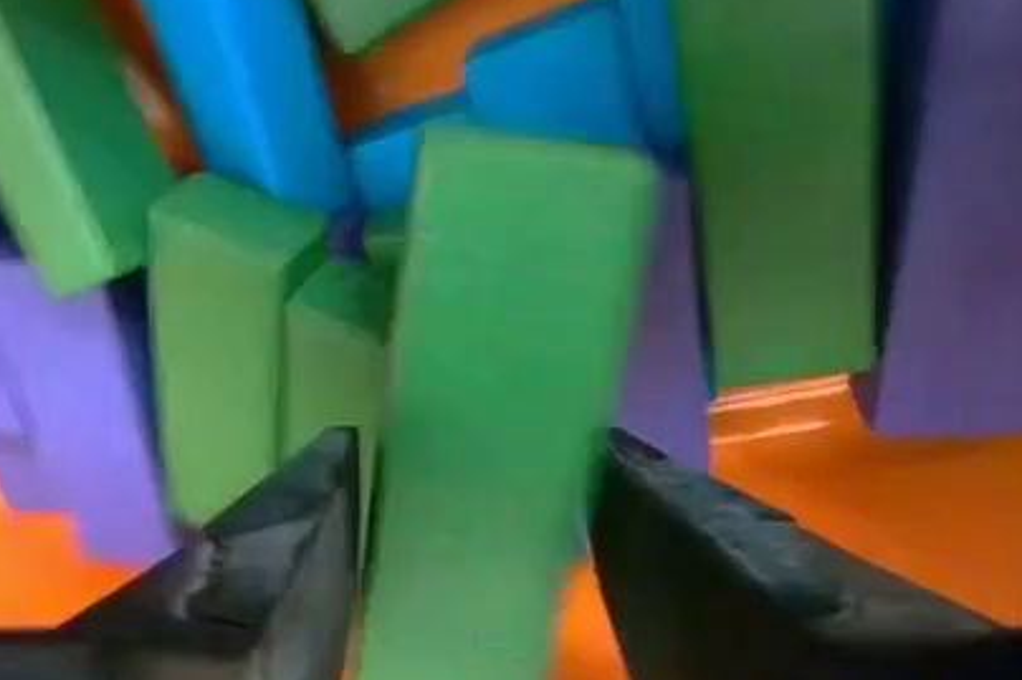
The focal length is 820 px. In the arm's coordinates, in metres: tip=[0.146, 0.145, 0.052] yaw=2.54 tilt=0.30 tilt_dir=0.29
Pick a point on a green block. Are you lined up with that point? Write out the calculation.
Green block: pixel (499, 367)
Spot straight below the gripper: (479, 458)
Offset right in the image ≈ 0.001 m
Offset up in the image ≈ 0.019 m
Image right, in the arm's axes = (cos(yaw), sin(yaw)) = (cos(2.54), sin(2.54)) = (-0.824, 0.566)
Image up, in the arm's axes = (-sin(yaw), cos(yaw)) = (-0.566, -0.824)
Move = offset right × image right + offset up × image up = 0.001 × (-0.824, 0.566) + 0.019 × (-0.566, -0.824) = (-0.012, -0.015) m
New position = tip + move = (0.146, 0.145) + (-0.012, -0.015) = (0.134, 0.130) m
Length of the move = √((-0.012)² + (-0.015)²) = 0.019 m
Lined up (within 0.02 m)? 0.019 < 0.02, so yes
